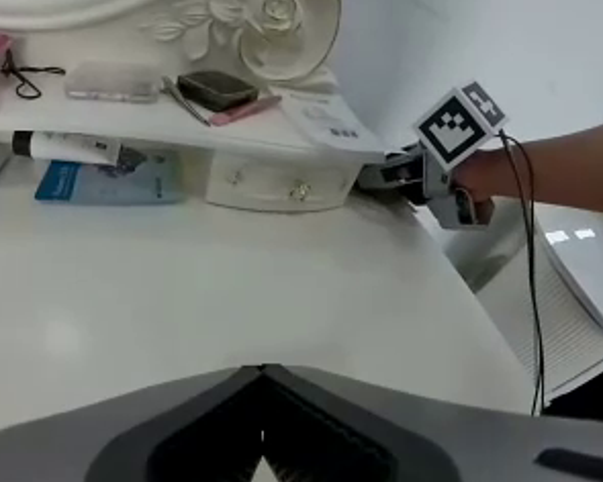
the spot at pixel [491, 105] vs the spot at pixel [50, 325] farther: the spot at pixel [491, 105]
the spot at pixel [458, 293] camera depth: 36 cm
sensor-to-spot at pixel [289, 295] distance: 27 cm
the spot at pixel [409, 182] depth: 39 cm
the spot at pixel [383, 72] depth estimate: 39 cm
Euclidean distance the spot at pixel [458, 293] to the spot at pixel [409, 182]: 15 cm
estimated depth of the spot at pixel [516, 60]: 46 cm
